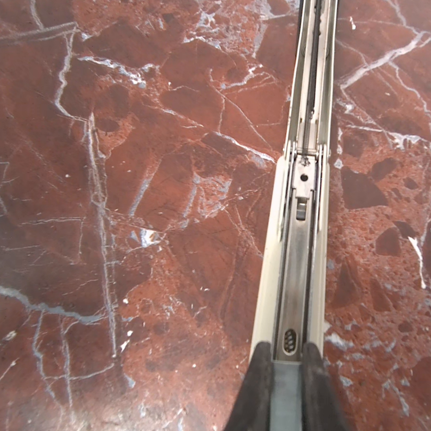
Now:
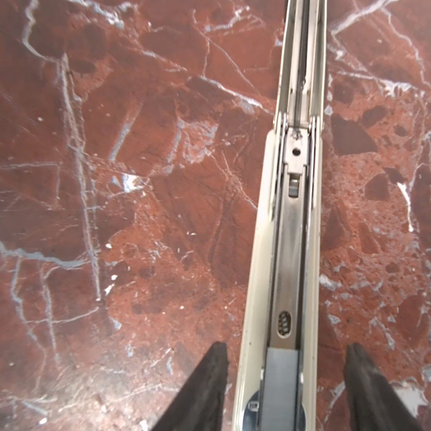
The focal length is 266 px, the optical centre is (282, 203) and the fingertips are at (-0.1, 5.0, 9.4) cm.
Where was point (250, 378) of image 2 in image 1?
out of view
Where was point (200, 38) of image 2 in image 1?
[216, 95]
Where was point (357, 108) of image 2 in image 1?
[367, 161]
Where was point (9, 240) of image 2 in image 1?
[33, 294]
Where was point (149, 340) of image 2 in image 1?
[162, 399]
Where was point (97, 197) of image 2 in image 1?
[116, 252]
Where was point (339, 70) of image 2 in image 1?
[349, 124]
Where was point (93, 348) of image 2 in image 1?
[108, 406]
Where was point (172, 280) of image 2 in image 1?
[185, 337]
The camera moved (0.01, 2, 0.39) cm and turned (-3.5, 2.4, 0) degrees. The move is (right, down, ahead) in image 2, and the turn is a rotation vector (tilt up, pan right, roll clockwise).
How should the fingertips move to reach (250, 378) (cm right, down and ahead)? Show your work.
Same point in image 1: out of view, so can't triangulate
Estimated depth ≈ 10.3 cm
Right of the camera ≈ -1.3 cm
Down from the camera ≈ 6.4 cm
Offset = (right, down, depth) - fingertips = (-1.3, 6.4, 10.3) - (-0.1, 5.0, 9.4) = (-1.2, 1.4, 0.9) cm
Between the fingers? maybe
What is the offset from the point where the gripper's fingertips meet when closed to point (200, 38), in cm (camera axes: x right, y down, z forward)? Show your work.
Same point in image 1: (216, 95)
Lens distortion: small
With the camera's turn undone = (216, 95) rotated by (3.5, -2.4, 0) degrees = (202, 74)
Shift in y = 74 - 38 = 36 px
Pixels from centre = 74 - 203 = -129 px
Depth = (focal length × move down - pixels from centre × move ahead) / shift = (266 × 2 - (-129) × 0.39) / 36 = (532 - (-50.31)) / 36 = 582.31 / 36 = 16.2 cm
Right of the camera ≈ -5.0 cm
Down from the camera ≈ -9.5 cm
Offset = (right, down, depth) - fingertips = (-5.0, -9.5, 16.2) - (-0.1, 5.0, 9.4) = (-4.9, -14.5, 6.8) cm
Between the fingers? no
